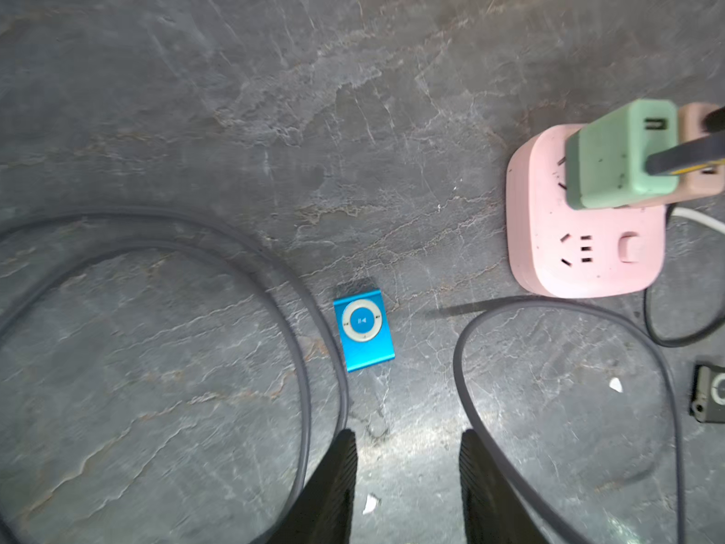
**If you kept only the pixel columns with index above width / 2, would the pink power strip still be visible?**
yes

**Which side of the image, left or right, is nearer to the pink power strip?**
right

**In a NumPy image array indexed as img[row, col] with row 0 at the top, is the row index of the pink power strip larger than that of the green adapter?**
yes

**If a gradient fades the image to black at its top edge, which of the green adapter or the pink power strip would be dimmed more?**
the green adapter

